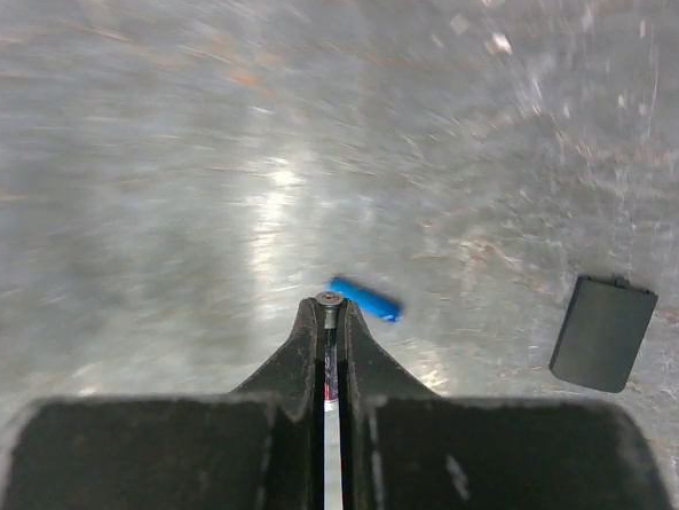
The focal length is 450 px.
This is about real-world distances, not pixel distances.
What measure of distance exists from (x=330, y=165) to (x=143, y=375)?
18.2cm

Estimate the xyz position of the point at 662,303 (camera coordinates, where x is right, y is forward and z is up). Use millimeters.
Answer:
(166, 228, -25)

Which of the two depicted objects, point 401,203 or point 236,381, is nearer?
point 401,203

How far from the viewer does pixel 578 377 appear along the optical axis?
23.7 cm

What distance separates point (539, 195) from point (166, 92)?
213 millimetres

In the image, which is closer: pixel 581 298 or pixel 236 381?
pixel 581 298

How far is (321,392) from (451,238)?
17.8cm

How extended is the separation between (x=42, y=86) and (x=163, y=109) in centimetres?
8.0

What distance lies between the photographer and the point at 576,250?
0.23 metres

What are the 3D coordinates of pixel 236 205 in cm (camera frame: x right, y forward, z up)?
(-6.0, 25.9, 2.8)

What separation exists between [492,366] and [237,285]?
0.15m

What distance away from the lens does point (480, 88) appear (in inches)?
8.90

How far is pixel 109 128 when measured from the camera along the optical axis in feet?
0.87

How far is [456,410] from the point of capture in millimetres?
34

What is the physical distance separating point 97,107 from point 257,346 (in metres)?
0.17

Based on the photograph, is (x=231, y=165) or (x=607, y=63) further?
(x=231, y=165)

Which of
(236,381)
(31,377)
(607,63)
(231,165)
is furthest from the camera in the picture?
(31,377)

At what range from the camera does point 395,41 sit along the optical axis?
0.23m

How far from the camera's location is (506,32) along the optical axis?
220mm

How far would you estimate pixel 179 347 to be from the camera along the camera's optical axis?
281 mm

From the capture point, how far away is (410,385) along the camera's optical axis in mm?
80

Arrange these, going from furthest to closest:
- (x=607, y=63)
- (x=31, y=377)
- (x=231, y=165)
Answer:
(x=31, y=377) → (x=231, y=165) → (x=607, y=63)

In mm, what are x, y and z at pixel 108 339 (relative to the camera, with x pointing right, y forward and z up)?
(-151, 290, -55)
